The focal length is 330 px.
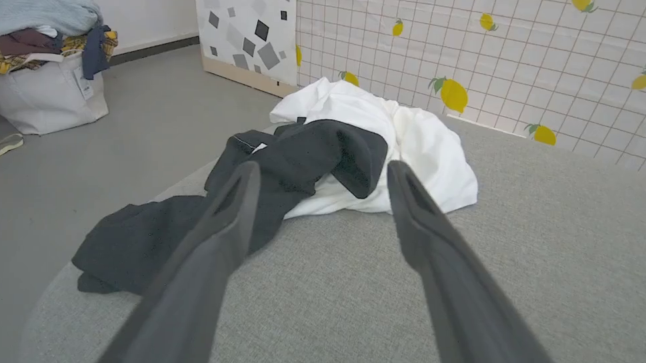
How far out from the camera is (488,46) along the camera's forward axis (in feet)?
2.854

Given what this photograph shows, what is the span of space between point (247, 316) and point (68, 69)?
3.905 ft

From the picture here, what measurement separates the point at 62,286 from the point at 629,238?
1.521 ft

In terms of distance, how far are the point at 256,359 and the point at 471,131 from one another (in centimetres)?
38.7

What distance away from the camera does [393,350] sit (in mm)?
216

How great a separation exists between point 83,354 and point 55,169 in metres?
1.023

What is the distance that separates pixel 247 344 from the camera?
0.215 metres

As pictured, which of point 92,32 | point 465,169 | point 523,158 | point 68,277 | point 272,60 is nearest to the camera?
point 68,277

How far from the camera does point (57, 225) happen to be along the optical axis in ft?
2.599

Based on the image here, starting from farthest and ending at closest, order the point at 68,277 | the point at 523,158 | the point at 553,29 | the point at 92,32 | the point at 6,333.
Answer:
the point at 92,32 → the point at 553,29 → the point at 6,333 → the point at 523,158 → the point at 68,277

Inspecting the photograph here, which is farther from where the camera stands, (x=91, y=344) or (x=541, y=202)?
(x=541, y=202)

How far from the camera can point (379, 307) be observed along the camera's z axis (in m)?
0.236

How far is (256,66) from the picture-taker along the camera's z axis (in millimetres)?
1352

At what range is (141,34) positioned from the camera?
162.0cm

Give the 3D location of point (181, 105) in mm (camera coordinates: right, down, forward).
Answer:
(-583, -312, 1296)

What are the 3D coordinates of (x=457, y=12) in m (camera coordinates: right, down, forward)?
(0.370, -0.465, 0.865)

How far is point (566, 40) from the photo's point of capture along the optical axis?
0.775m

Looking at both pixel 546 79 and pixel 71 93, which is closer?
pixel 546 79

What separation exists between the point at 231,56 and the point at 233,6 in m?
0.214

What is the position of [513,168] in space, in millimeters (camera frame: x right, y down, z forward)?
(214, -16, 374)

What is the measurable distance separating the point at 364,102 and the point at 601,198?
0.261 m

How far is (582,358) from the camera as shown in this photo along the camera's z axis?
0.696 feet

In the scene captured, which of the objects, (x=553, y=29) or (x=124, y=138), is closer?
(x=553, y=29)
